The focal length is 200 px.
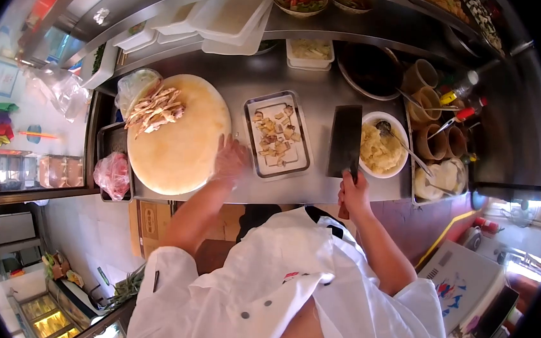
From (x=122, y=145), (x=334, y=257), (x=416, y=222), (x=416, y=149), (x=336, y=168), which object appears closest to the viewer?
(x=334, y=257)

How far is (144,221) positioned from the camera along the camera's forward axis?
1.630m

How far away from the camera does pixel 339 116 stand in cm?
53.7

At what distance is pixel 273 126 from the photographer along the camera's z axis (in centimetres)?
67.2

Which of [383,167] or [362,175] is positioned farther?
[383,167]

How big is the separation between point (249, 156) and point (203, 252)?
143.4 cm

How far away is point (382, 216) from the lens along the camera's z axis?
1481mm

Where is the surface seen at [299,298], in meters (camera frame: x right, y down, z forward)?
(0.039, 0.162, 0.207)

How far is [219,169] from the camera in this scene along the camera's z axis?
21.81 inches

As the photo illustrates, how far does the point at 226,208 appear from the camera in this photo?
1.565 m

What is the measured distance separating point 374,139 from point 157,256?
2.200 ft

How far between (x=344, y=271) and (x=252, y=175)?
20.34 inches

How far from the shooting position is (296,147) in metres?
0.680

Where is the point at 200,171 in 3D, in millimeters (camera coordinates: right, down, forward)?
(-241, 9, 648)

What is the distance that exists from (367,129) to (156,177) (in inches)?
31.16

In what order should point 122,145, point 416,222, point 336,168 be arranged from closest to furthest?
1. point 336,168
2. point 122,145
3. point 416,222

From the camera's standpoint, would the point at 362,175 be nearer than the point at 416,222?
Yes

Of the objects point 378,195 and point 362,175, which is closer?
point 362,175

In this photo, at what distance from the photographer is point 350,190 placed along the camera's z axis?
455mm

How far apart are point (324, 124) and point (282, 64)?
0.987 ft

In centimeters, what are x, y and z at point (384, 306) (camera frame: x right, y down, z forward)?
(16.6, 19.5, 19.4)

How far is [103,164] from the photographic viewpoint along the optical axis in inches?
26.01

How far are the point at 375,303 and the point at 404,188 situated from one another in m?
0.652
